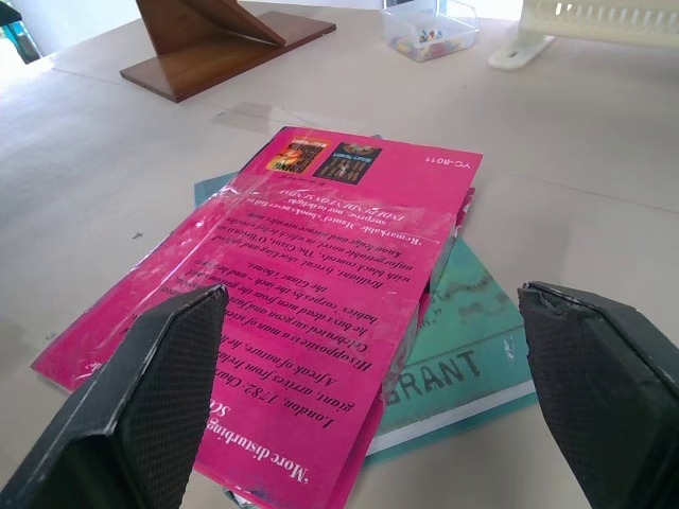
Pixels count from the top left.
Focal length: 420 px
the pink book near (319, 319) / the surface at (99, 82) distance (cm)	61
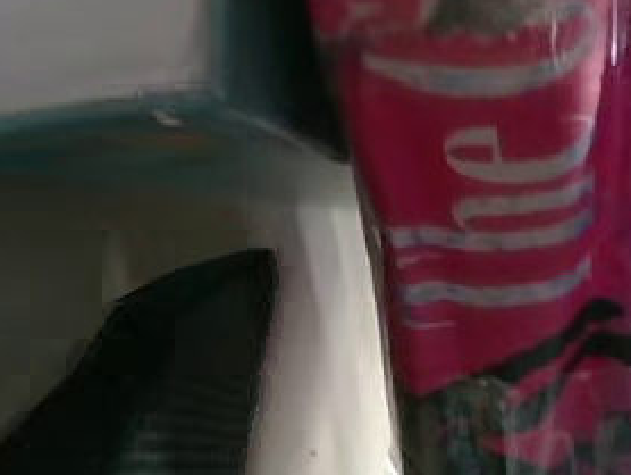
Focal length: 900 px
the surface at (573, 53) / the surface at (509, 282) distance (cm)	2
